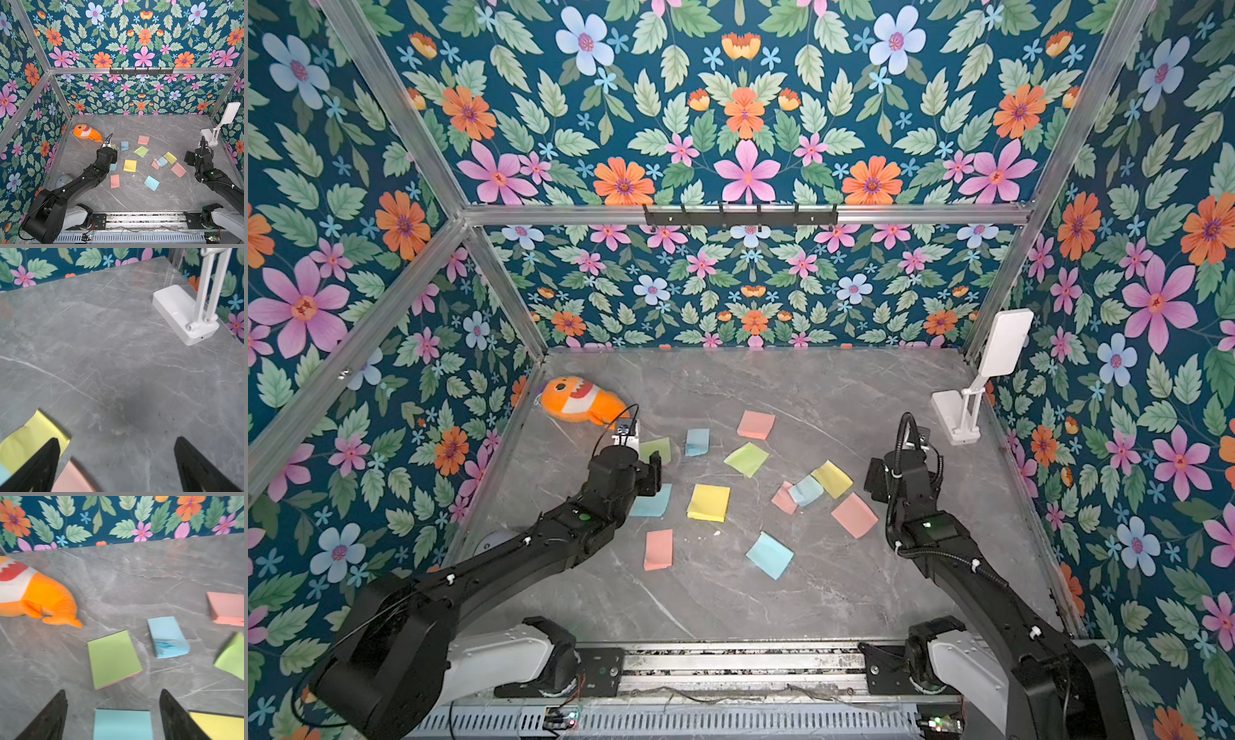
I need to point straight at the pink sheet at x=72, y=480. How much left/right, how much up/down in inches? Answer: 2.2 to the left, 4.8 down
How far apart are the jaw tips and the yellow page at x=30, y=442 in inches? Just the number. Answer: 6.6
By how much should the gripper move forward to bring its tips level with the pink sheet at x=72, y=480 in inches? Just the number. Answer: 1.5
